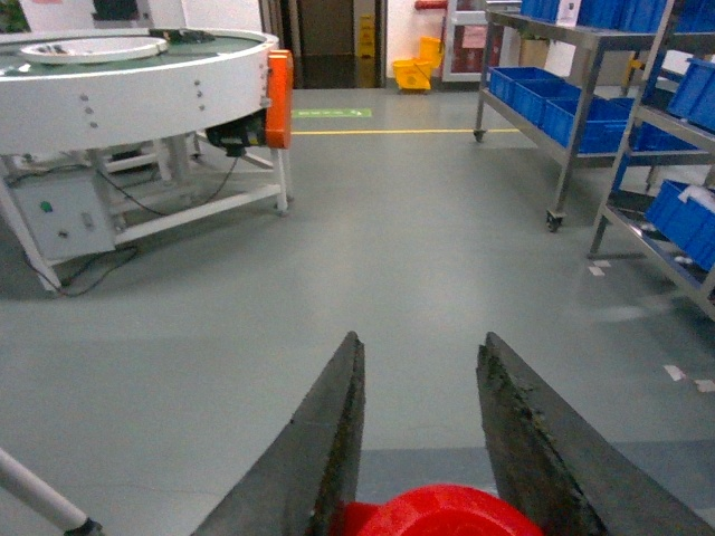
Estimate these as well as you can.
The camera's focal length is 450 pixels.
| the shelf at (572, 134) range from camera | 2.01 m |
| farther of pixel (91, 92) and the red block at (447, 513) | Pixel (91, 92) |
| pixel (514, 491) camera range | 0.08 m |
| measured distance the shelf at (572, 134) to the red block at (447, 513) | 2.26 m |
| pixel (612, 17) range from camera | 2.10 m |
